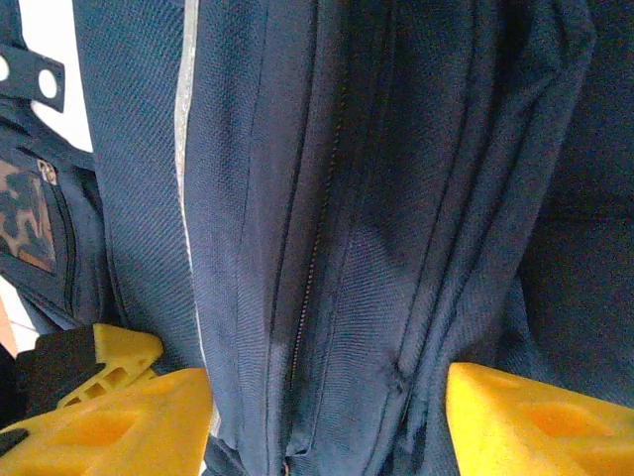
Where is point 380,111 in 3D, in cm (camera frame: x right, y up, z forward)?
(1.5, 3.0, 9.0)

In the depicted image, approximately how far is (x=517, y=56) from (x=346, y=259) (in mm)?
59

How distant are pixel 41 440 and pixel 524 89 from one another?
0.107m

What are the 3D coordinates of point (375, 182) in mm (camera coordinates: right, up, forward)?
(14, 14, 96)

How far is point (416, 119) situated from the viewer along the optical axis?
0.286 feet

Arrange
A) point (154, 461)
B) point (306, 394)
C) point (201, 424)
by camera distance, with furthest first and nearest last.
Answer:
point (306, 394)
point (201, 424)
point (154, 461)

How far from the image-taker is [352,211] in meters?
0.097

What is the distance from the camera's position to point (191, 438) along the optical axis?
0.268 ft

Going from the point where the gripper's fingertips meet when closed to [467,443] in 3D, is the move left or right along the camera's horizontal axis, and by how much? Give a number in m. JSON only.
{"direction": "right", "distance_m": 0.029}

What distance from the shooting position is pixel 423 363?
10.2 cm

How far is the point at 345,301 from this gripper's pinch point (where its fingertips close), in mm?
24

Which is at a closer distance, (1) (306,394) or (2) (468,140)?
(2) (468,140)

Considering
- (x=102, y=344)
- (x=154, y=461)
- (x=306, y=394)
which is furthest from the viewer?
(x=102, y=344)

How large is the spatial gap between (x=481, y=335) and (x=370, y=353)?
0.103 ft

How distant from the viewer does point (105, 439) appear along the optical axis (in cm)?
7.3

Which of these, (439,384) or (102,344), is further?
(102,344)

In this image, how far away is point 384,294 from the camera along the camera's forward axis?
0.102 m

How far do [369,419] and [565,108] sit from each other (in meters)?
0.096

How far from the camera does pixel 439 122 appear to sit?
0.277 feet

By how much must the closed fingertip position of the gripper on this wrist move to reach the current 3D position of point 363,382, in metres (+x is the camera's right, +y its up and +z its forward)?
(0.012, -0.007, 0.022)

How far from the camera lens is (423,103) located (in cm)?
8.6

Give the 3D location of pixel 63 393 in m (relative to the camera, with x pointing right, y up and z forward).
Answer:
(-0.124, -0.074, 0.190)

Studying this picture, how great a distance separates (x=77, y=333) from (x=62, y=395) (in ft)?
0.121

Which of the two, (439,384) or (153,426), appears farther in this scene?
(439,384)

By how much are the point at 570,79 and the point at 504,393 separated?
6.1 cm

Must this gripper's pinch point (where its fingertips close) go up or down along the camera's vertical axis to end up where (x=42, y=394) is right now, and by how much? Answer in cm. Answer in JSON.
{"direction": "down", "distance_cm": 3.9}

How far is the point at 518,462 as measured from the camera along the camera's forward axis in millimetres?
60
